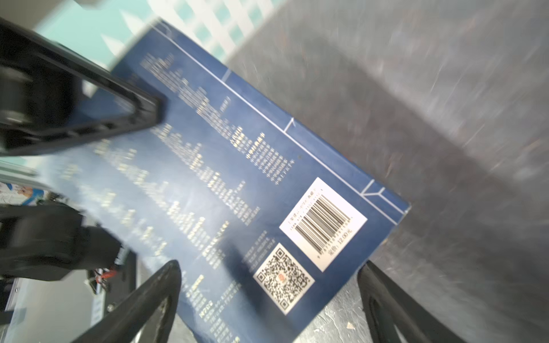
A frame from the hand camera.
fingertips to the book (cm) = 1.9 to the left / 3.2 up / 3.4 forward
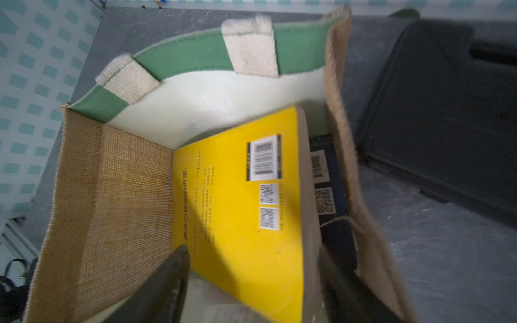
fingertips to the black case @ column 436, row 111 (cm) = 21.6 to the right / 3.6 up / 15.4 forward
